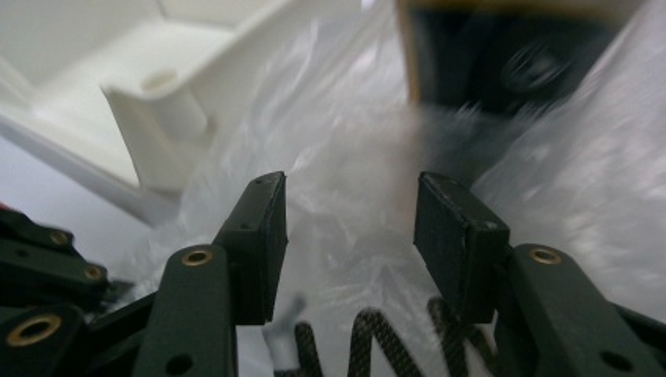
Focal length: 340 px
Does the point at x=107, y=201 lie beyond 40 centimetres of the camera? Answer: No
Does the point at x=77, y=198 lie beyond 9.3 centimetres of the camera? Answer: Yes
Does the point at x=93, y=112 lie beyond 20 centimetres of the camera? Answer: Yes
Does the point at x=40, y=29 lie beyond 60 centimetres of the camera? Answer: No
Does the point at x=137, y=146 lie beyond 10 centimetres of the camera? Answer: Yes
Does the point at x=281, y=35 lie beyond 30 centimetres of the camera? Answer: No
